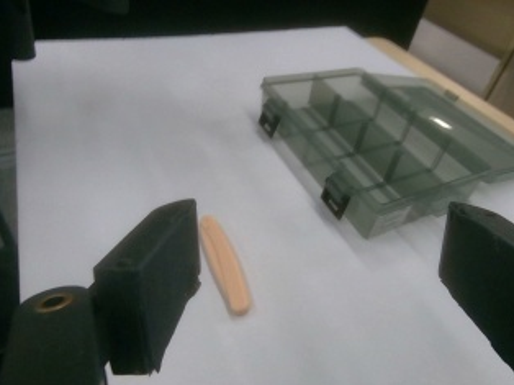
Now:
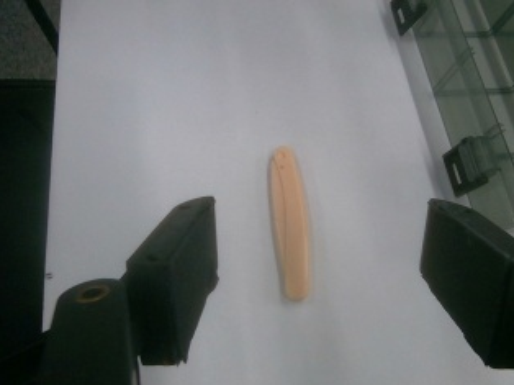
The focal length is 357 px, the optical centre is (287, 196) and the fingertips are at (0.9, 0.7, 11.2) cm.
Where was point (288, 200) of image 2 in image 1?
[218, 248]
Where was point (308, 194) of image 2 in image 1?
[232, 243]
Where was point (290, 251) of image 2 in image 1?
[228, 279]
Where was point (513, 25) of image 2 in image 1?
[340, 119]
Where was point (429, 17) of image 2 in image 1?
[284, 123]
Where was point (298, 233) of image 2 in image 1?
[232, 267]
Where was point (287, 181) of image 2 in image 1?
[214, 236]
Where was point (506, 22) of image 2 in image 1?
[335, 118]
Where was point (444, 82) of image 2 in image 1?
[306, 157]
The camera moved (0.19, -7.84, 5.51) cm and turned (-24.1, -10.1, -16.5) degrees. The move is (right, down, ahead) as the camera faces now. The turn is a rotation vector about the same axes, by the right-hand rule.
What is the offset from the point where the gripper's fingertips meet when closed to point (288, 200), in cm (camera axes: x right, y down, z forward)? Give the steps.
In image 1: (218, 248)
Lens distortion: small
With the camera's turn undone = (218, 248) rotated by (24.1, 10.1, 16.5) degrees = (291, 84)
Parallax in y = 84 − 200 = -116 px
Pixels from centre = 84 − 196 = -112 px
Depth = (focal length × move down − pixels from centre × move ahead) ÷ parallax = (357 × (-7.84) − (-112) × 5.51) ÷ (-116) = (-2798.88 − (-617.12)) ÷ (-116) = -2181.76 ÷ (-116) = 18.8 cm
Right of the camera = (x − centre x) × depth ÷ focal length = (288 − 287) × 18.8 ÷ 357 = 0.1 cm
Down from the camera = (y − centre y) × depth ÷ focal length = (200 − 196) × 18.8 ÷ 357 = 0.2 cm
From the fingertips = (right, down, depth) − fingertips = (0.1, 0.2, 18.8) − (0.9, 0.7, 11.2) = (-0.8, -0.5, 7.6) cm
Between the fingers? no
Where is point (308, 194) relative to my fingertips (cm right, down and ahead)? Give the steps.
In image 1: (232, 243)
Lens distortion: small
With the camera's turn undone = (232, 243) rotated by (24.1, 10.1, 16.5) degrees = (305, 83)
Parallax in y = 83 − 194 = -111 px
Pixels from centre = 83 − 196 = -113 px
Depth = (focal length × move down − pixels from centre × move ahead) ÷ parallax = (357 × (-7.84) − (-113) × 5.51) ÷ (-111) = (-2798.88 − (-622.63)) ÷ (-111) = -2176.25 ÷ (-111) = 19.6 cm
Right of the camera = (x − centre x) × depth ÷ focal length = (308 − 287) × 19.6 ÷ 357 = 1.2 cm
Down from the camera = (y − centre y) × depth ÷ focal length = (194 − 196) × 19.6 ÷ 357 = -0.1 cm
From the fingertips = (right, down, depth) − fingertips = (1.2, -0.1, 19.6) − (0.9, 0.7, 11.2) = (0.3, -0.8, 8.4) cm
Between the fingers? no
